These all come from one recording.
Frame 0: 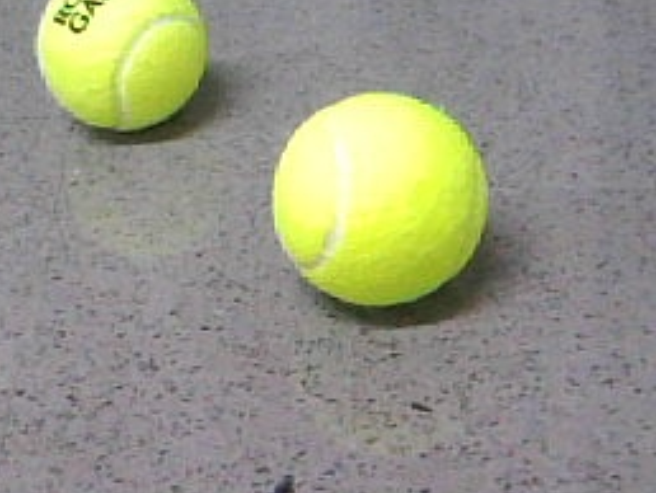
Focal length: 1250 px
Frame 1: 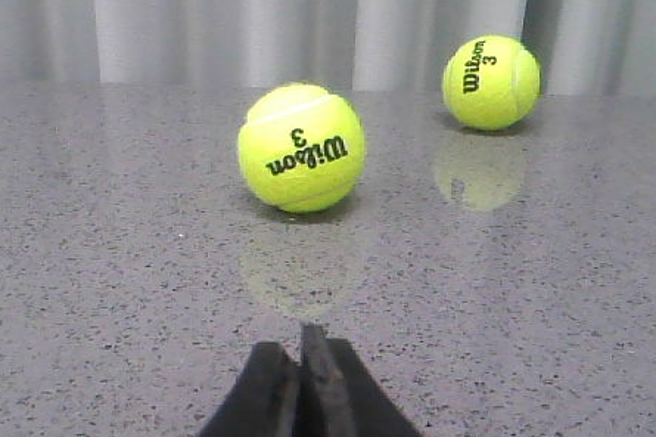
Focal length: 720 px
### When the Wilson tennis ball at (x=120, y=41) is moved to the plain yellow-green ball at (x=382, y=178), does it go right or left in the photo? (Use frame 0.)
right

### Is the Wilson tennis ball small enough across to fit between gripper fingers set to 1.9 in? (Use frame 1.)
no

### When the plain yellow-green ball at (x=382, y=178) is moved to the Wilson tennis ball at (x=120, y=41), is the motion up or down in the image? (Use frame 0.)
up

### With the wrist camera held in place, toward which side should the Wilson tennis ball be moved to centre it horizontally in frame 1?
left

